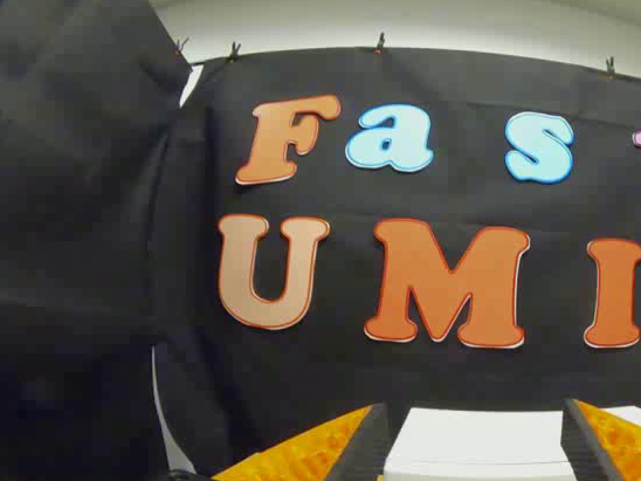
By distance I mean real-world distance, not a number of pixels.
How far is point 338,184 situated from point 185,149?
1.646 ft

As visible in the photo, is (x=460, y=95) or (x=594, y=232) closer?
(x=594, y=232)

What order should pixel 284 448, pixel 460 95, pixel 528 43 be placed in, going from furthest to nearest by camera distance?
pixel 528 43, pixel 460 95, pixel 284 448

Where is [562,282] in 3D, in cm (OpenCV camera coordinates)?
(52.7, 11.0, 69.6)

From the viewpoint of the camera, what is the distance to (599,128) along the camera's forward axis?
0.792 m

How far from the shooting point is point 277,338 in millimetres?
870

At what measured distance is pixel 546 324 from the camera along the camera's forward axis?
2.242 ft

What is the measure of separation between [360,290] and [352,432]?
0.701 meters

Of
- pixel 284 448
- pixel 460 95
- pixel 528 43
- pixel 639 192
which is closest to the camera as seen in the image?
pixel 284 448

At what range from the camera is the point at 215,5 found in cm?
213.0

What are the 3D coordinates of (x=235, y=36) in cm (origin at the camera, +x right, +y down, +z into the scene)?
(-65.7, -136.5, 197.4)

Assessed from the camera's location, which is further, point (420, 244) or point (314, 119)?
point (314, 119)

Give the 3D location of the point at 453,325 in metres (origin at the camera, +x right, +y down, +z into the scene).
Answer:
(0.278, 0.212, 0.751)

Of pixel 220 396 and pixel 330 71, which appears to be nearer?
pixel 220 396

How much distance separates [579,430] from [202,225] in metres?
0.996

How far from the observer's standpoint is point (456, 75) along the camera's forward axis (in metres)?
0.972

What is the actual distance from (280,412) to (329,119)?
0.862 meters

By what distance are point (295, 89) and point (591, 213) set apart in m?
0.922

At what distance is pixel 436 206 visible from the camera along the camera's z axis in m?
0.832

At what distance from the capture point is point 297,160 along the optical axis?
3.139ft

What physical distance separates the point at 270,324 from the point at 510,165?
736 millimetres

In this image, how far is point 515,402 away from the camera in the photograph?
26.41 inches

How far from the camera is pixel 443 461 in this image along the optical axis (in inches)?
12.25
